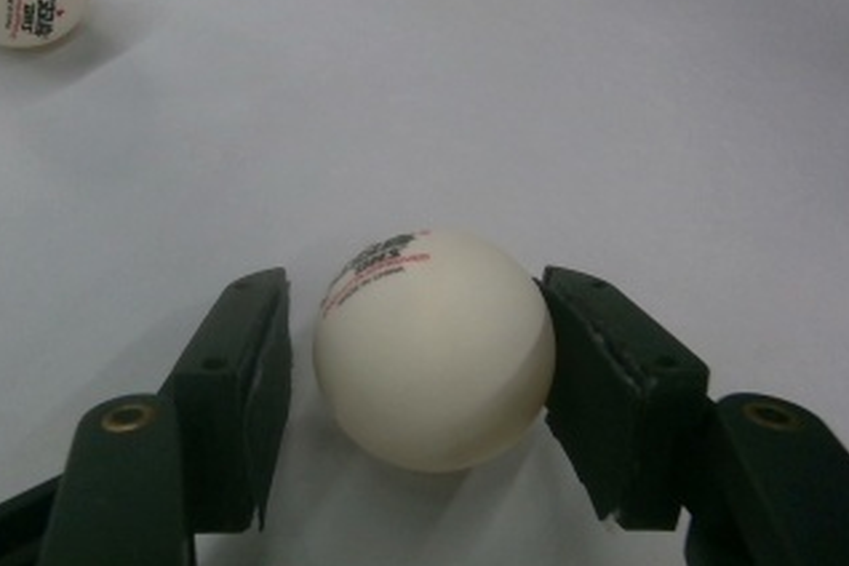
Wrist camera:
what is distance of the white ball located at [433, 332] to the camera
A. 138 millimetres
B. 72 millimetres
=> B. 72 millimetres
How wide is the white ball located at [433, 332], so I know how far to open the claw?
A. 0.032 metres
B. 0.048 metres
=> A. 0.032 metres
